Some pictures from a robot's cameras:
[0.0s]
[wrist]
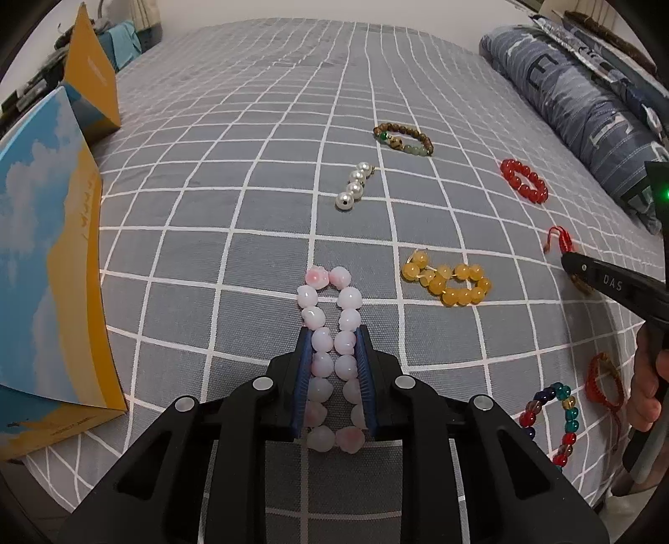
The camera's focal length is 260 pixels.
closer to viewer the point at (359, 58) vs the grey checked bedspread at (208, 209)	the grey checked bedspread at (208, 209)
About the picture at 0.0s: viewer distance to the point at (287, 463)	8.9 cm
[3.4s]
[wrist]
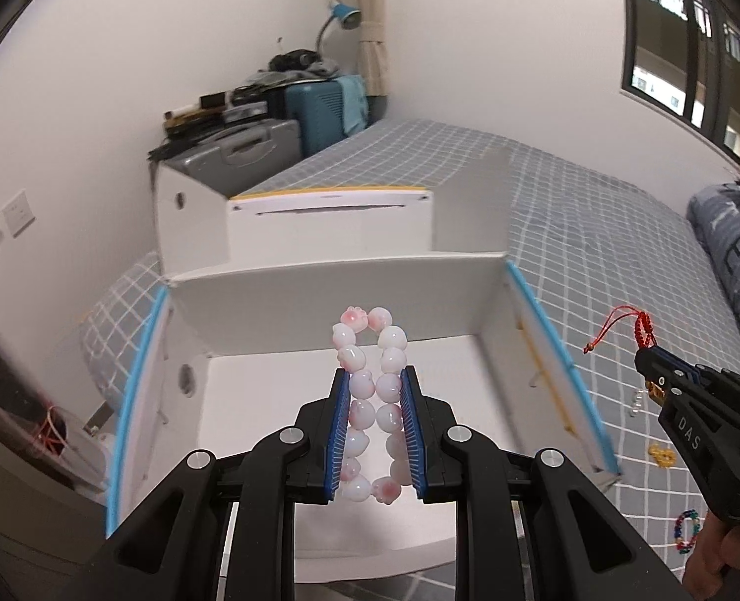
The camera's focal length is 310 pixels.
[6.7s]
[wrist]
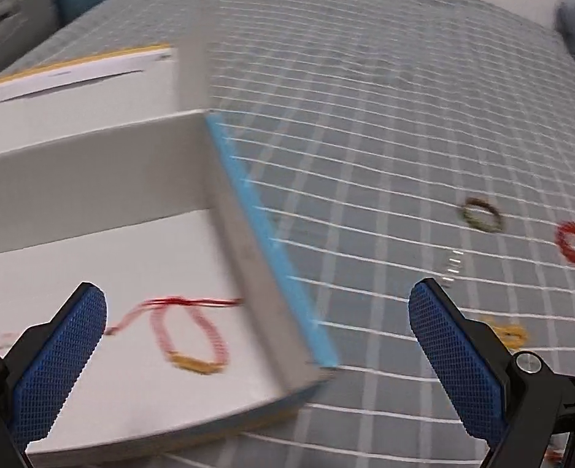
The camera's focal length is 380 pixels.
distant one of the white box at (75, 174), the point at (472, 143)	the point at (472, 143)
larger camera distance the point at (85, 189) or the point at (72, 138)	the point at (85, 189)
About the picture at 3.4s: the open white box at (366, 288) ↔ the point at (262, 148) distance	72.0 cm
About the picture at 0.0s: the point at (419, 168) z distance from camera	19.9 cm
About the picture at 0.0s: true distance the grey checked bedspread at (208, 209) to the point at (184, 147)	10.3 cm
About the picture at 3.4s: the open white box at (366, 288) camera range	28.6 cm
